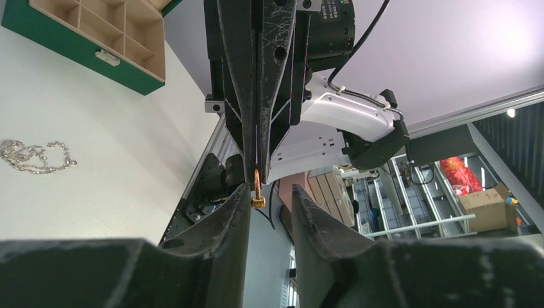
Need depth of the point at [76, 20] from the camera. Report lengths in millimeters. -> 436 millimetres
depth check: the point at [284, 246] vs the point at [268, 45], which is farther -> the point at [284, 246]
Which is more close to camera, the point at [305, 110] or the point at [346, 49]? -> the point at [346, 49]
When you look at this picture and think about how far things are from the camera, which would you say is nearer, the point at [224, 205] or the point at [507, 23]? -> the point at [224, 205]
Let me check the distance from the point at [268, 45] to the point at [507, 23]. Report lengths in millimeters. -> 784 millimetres
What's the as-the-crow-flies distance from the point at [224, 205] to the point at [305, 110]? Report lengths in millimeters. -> 262 millimetres
